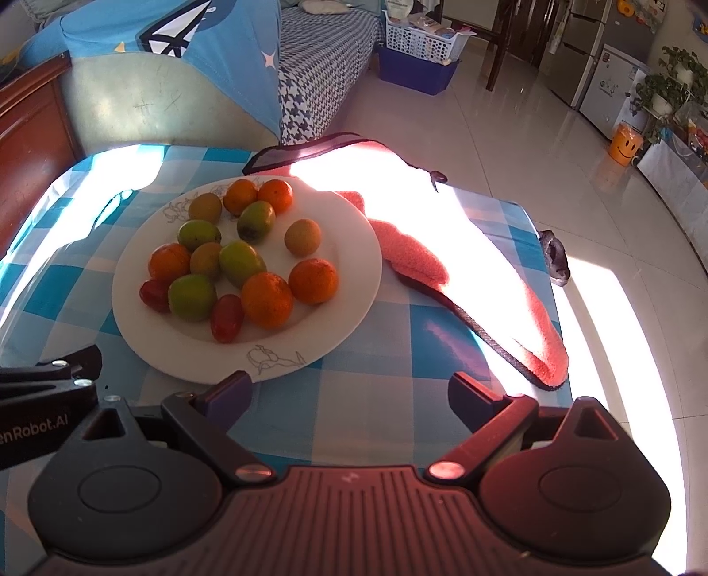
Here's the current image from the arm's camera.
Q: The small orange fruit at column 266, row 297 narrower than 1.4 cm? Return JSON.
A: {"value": false}
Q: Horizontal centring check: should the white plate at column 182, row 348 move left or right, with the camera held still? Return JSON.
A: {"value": "right"}
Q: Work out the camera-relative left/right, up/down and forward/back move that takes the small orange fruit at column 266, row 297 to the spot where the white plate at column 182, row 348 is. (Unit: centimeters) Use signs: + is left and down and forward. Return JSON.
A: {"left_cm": 5.3, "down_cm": 3.1, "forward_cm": -0.6}
